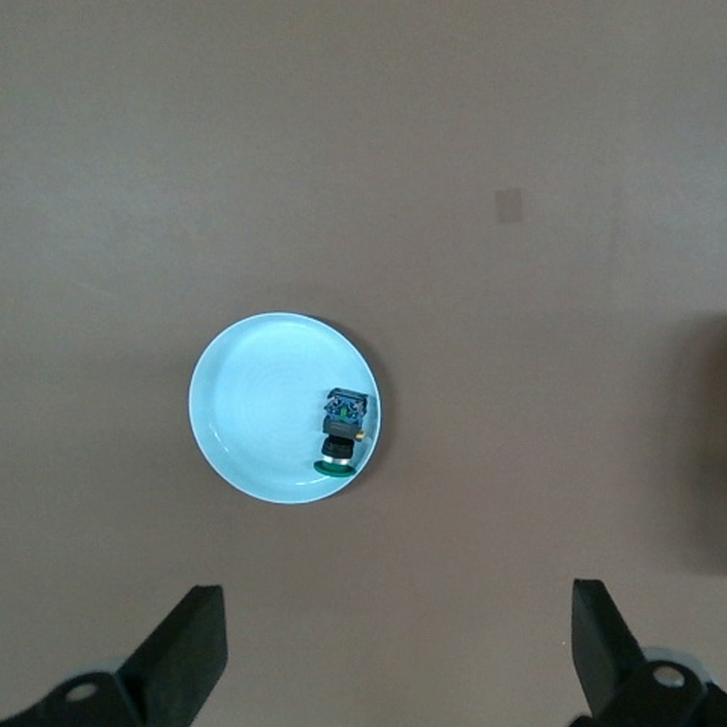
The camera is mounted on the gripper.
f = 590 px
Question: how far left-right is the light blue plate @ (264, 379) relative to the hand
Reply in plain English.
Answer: The lateral move that lines the hand up with the light blue plate @ (264, 379) is 160 mm left.

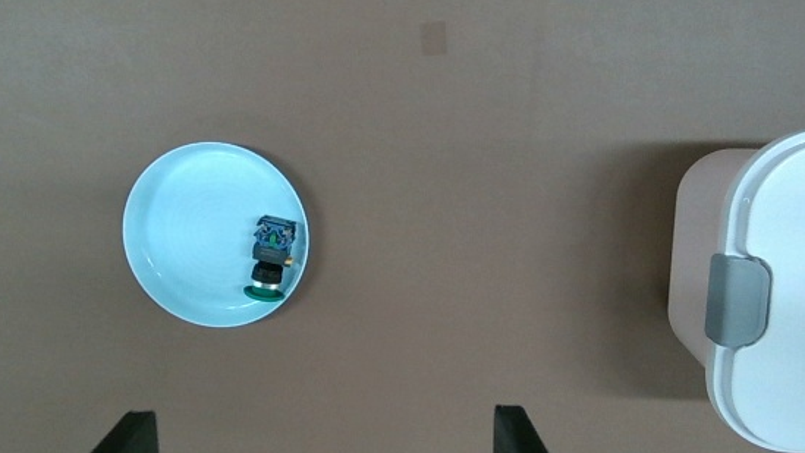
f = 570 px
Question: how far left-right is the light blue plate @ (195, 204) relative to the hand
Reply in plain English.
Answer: The lateral move that lines the hand up with the light blue plate @ (195, 204) is 160 mm left.

